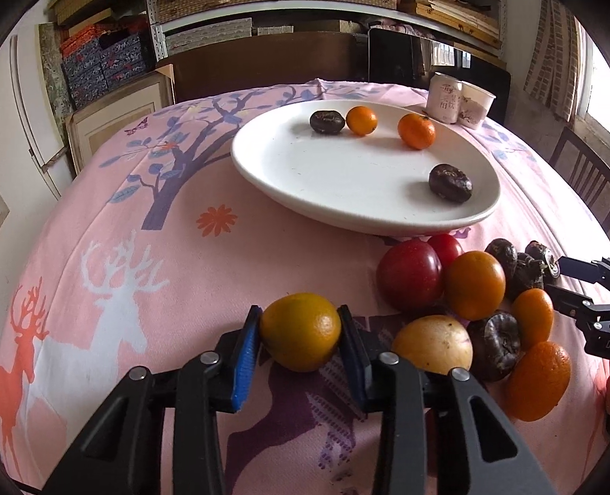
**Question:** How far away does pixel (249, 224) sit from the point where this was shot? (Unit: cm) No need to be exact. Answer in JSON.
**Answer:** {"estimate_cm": 17}

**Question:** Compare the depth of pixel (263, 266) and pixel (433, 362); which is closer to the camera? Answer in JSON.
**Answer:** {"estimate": "pixel (433, 362)"}

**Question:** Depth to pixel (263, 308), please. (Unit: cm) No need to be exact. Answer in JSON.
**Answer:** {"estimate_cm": 13}

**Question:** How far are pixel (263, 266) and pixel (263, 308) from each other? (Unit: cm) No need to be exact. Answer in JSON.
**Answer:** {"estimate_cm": 3}

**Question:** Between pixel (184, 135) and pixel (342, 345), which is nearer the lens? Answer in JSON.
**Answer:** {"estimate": "pixel (342, 345)"}

